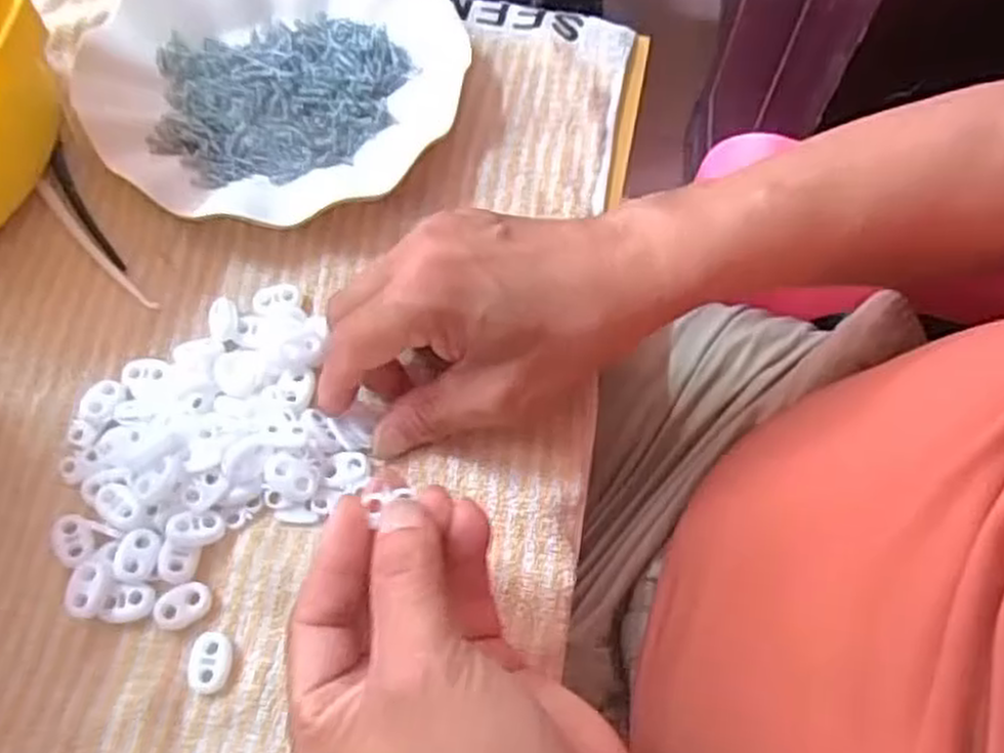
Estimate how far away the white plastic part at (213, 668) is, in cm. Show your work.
Opposite edges: (210, 630), (210, 697)
Actual size ≈ 2.6 cm
Size in pixels = 697 - 630 = 67 px
Focal length ≈ 820 px
Depth = focal length * actual size / size in pixels = 820 * 2.6 / 67 = 31.8 cm
